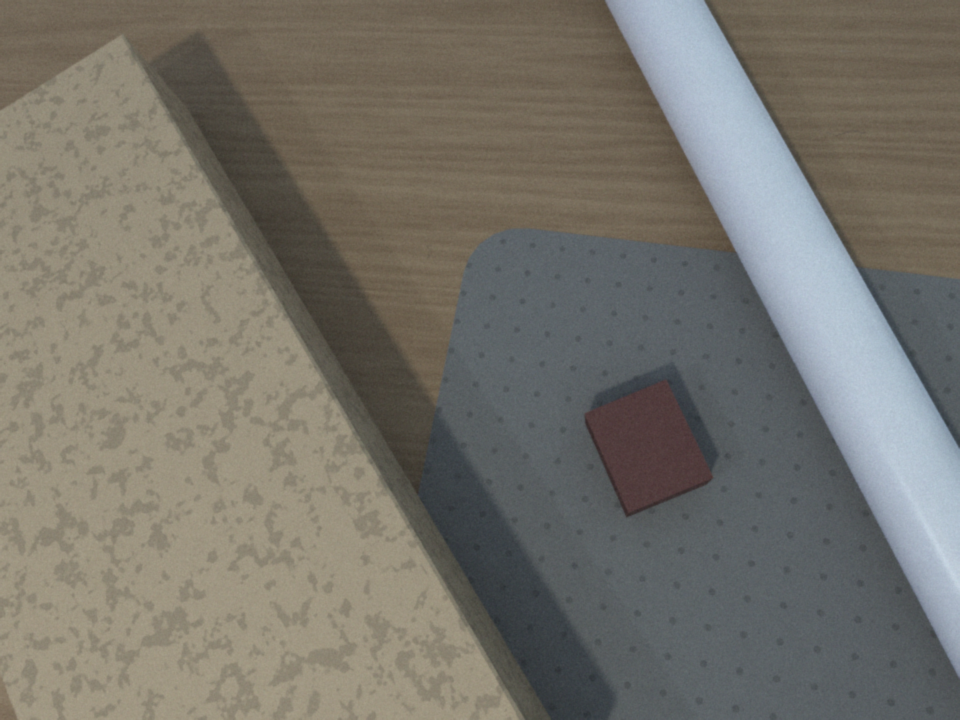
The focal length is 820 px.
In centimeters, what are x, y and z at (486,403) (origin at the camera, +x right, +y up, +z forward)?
(0.2, -1.3, 24.2)

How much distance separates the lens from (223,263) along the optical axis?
0.719 ft

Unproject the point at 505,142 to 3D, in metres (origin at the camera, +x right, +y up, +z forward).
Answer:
(0.008, 0.070, 0.264)

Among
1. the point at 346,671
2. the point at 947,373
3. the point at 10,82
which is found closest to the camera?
the point at 346,671

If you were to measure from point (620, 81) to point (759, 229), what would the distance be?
0.249 ft

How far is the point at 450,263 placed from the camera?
255 millimetres

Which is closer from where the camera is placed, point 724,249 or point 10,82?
point 724,249

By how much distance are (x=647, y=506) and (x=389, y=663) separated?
0.078 m

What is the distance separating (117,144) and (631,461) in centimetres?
16.8

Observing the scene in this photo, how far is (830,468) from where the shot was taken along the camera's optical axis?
0.733 ft

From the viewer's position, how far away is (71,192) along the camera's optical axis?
232 millimetres

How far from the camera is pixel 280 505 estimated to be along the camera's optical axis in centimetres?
19.9

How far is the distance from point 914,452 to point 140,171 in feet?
0.706

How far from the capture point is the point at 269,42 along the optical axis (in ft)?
0.942

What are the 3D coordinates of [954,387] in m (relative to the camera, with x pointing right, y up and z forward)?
(0.129, -0.007, 0.225)

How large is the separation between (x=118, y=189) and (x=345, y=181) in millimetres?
70

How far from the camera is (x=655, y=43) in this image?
0.240m

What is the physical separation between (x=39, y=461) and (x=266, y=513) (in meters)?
0.063

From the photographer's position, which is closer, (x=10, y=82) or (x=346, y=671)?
(x=346, y=671)

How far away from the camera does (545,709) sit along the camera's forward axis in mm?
217

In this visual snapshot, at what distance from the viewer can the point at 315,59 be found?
0.283 meters

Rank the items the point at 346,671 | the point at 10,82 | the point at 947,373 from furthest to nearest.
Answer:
1. the point at 10,82
2. the point at 947,373
3. the point at 346,671
